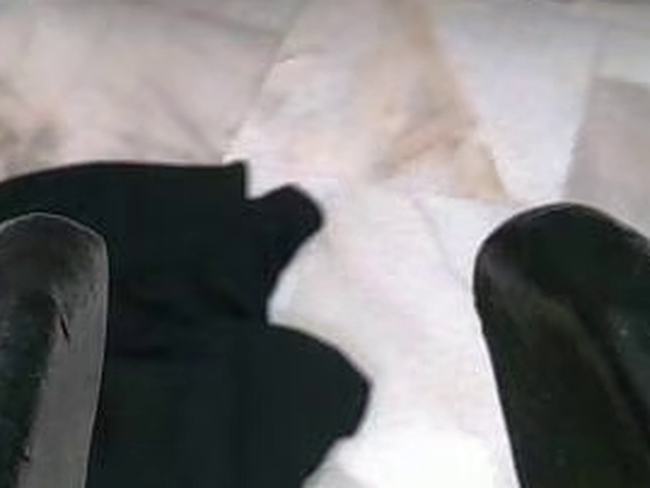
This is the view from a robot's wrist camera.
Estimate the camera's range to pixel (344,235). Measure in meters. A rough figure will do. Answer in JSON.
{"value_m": 0.89}
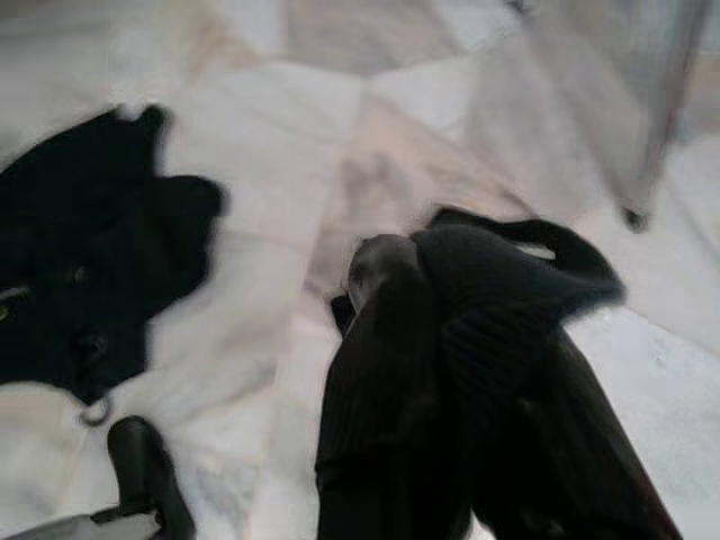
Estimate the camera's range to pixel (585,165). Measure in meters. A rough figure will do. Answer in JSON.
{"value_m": 0.71}
